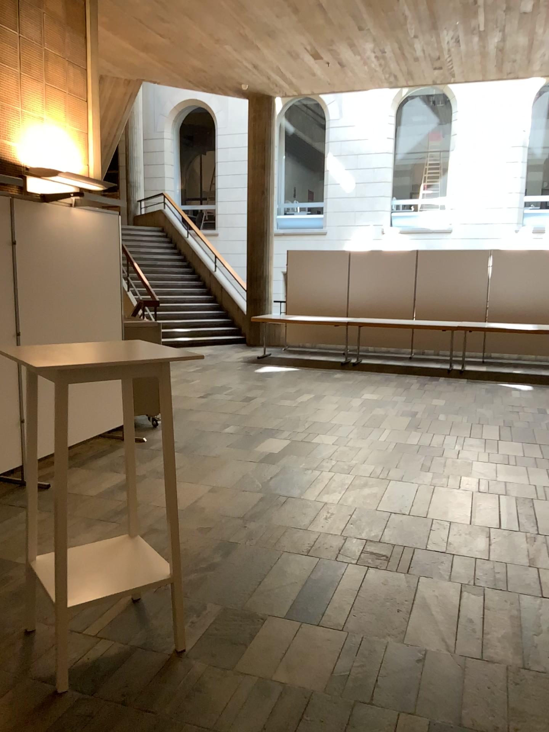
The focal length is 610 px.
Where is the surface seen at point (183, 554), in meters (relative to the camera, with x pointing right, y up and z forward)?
(-0.48, -1.04, 3.22)

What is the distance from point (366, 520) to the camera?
370 cm

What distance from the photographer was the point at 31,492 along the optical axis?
259cm

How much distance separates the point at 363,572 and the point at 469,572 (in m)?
0.53

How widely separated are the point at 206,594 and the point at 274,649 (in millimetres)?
520

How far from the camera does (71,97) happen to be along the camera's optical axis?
487 centimetres

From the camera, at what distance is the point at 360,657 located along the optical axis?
237cm

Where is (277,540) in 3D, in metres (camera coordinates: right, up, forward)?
(0.02, -1.02, 3.42)

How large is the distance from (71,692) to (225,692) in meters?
0.55

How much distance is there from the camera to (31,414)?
9.58 feet

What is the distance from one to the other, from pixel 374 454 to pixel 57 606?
3169 millimetres

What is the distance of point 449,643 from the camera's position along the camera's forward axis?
2.47m

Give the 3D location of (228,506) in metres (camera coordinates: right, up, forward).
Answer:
(-0.28, -0.94, 3.88)

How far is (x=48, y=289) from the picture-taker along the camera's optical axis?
432 cm

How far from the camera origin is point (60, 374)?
2.14 m

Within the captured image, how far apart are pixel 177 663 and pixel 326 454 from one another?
8.92ft

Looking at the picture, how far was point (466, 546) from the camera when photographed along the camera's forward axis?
3.36 meters

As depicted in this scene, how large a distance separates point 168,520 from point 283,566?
81 cm
